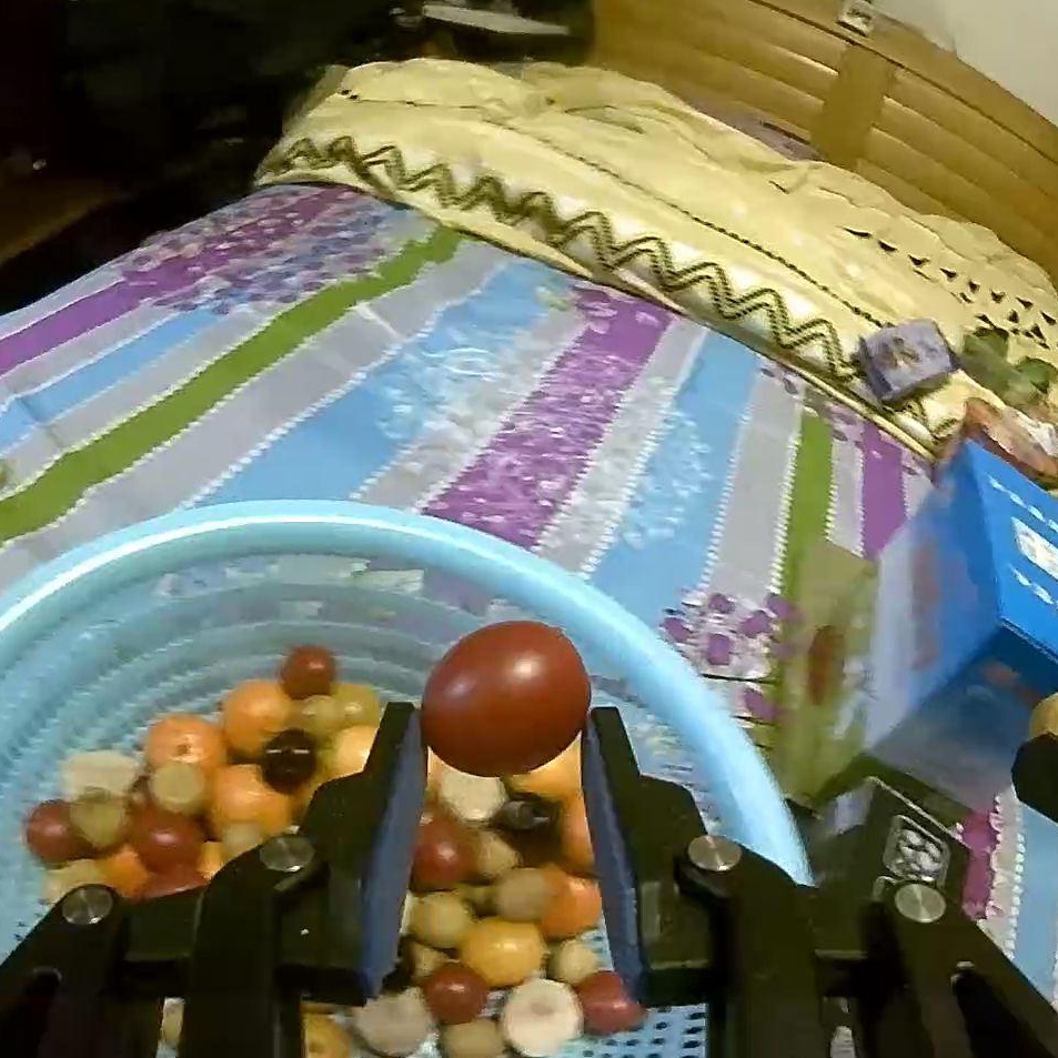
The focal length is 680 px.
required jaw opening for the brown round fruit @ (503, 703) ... 1 in
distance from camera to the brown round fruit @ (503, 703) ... 4 in
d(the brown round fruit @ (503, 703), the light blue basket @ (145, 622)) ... 9 in
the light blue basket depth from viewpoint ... 11 in
